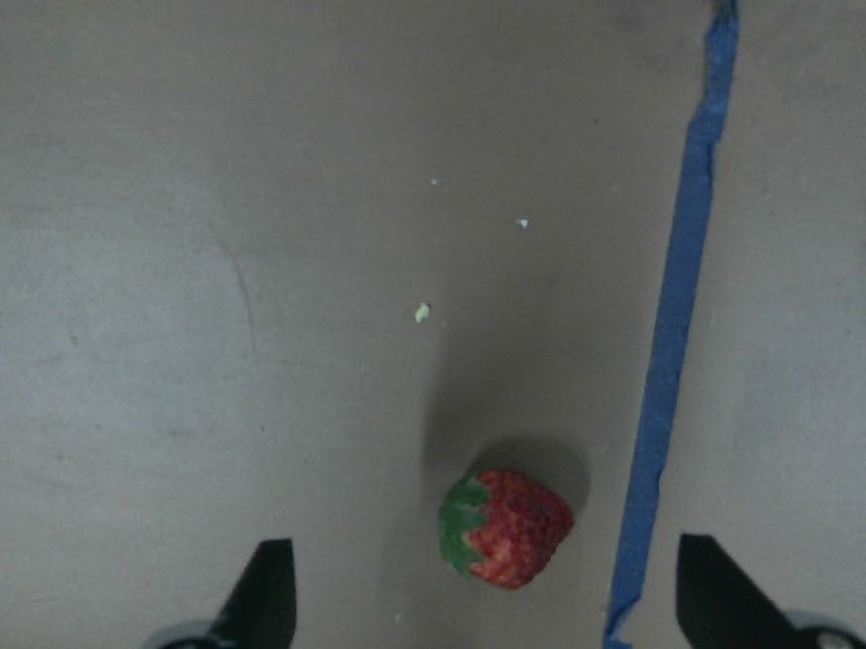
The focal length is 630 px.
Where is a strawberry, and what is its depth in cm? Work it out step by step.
Pixel: (504, 523)
Endpoints: (445, 498), (551, 556)
Size in pixels = √((551 − 445)² + (556 − 498)²) = 121 px
Real size ≈ 3.2 cm
Distance from the camera = focal length × real size ÷ size in pixels = 630 × 3.2 ÷ 121 = 16.7 cm
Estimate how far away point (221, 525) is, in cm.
19.5
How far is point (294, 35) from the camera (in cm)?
16.9
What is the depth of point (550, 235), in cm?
17.9
